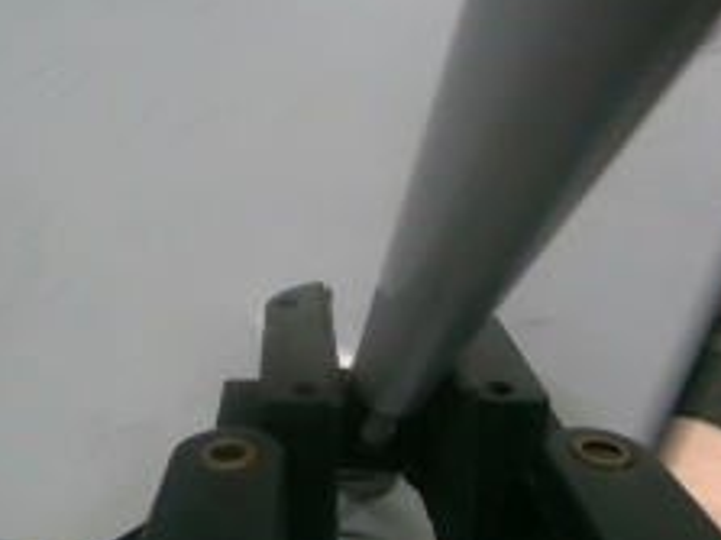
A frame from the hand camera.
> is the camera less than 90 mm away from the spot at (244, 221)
no
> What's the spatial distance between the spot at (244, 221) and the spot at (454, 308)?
95 mm
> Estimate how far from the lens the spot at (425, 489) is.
89 mm
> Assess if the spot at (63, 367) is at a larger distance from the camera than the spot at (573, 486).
yes
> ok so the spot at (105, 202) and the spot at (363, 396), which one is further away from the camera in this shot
the spot at (105, 202)
